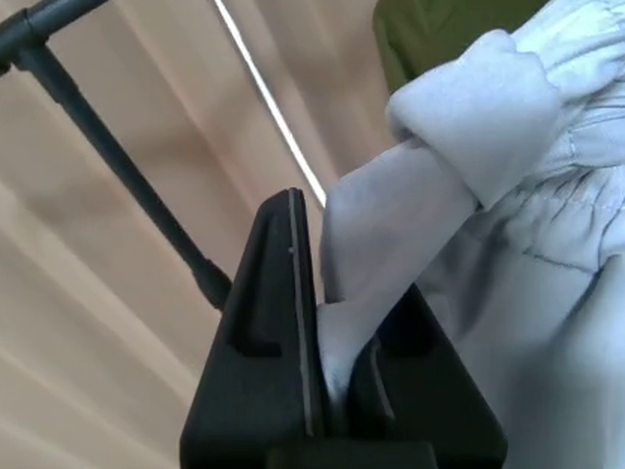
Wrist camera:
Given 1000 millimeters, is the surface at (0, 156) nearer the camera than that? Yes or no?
Yes
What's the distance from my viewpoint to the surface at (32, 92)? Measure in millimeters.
About 567 millimeters.
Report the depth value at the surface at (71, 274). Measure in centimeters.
Looks like 75.8 centimeters.
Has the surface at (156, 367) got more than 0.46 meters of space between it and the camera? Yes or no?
Yes
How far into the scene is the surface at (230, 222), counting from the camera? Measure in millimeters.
Roughly 750 millimeters.
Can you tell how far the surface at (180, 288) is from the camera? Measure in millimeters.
That's 812 millimeters.
